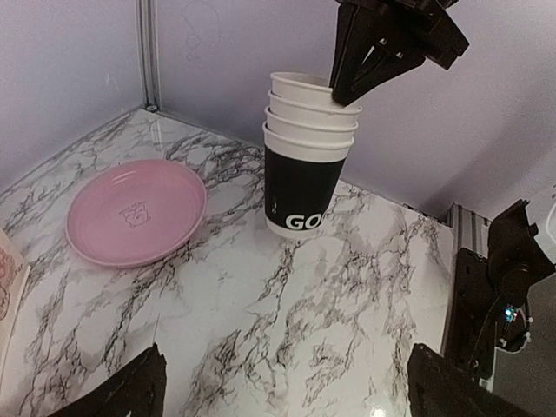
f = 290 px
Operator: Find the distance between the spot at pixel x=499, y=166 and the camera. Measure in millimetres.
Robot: It's 400 mm away.
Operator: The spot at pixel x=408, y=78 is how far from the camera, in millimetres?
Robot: Estimated at 396 mm.
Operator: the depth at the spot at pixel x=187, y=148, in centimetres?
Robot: Close to 49.6 cm.
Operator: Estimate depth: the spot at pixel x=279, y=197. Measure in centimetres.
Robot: The spot at pixel x=279, y=197 sits about 28.3 cm away.
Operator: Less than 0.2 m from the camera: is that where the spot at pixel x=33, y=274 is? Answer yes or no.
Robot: no
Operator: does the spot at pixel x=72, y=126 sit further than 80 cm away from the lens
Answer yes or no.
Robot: no
